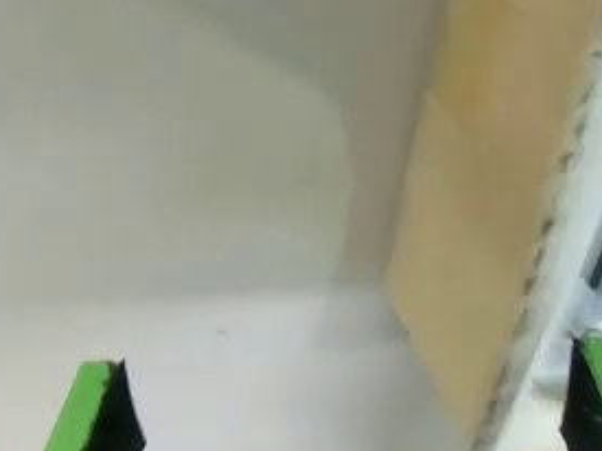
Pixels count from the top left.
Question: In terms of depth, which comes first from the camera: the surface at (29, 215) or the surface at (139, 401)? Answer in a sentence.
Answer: Of the two, the surface at (29, 215) and the surface at (139, 401), the one nearest the camera is the surface at (29, 215).

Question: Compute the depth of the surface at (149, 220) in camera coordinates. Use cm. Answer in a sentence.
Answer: The z-distance from the camera to the surface at (149, 220) is 29.3 centimeters.

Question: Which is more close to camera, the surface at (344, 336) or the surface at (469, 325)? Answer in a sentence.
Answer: Between the surface at (344, 336) and the surface at (469, 325), the one more in the foreground is the surface at (469, 325).

